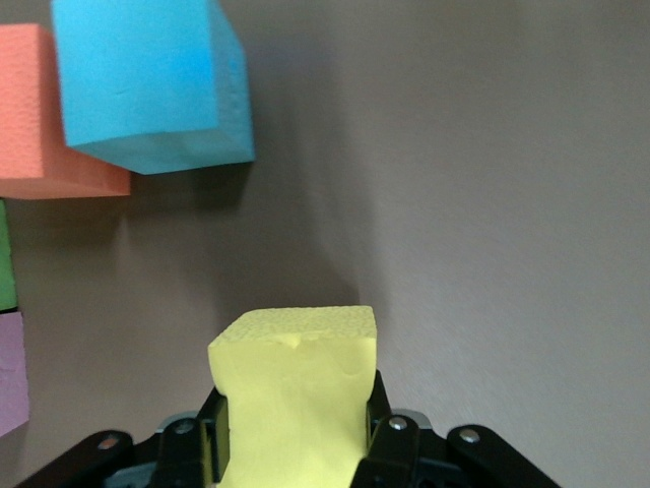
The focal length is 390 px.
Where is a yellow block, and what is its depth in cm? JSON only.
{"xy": [295, 368], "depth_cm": 12.9}
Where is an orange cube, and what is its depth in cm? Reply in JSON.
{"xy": [39, 168], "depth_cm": 15.0}
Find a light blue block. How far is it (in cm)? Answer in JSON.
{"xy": [152, 70], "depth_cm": 15.0}
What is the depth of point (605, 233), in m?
0.20
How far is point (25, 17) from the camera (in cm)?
21.5
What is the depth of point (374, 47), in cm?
20.6
